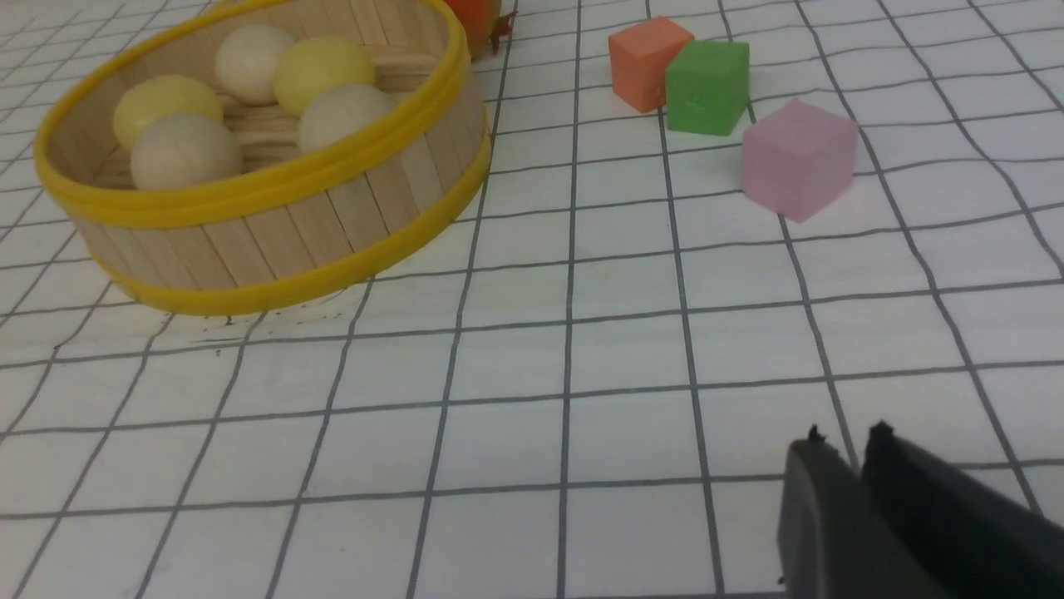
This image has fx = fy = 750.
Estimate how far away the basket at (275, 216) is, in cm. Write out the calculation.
Actual size ≈ 20.1 cm
Edges: (57, 205), (481, 99)
Size in the image = sqrt((481 - 57)^2 + (205 - 99)^2) = 437 px
Distance = focal length * actual size / size in the image = 750 * 20.1 / 437 = 34.5 cm
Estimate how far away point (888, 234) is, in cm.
31.8
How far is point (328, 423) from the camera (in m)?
0.294
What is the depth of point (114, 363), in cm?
34.4
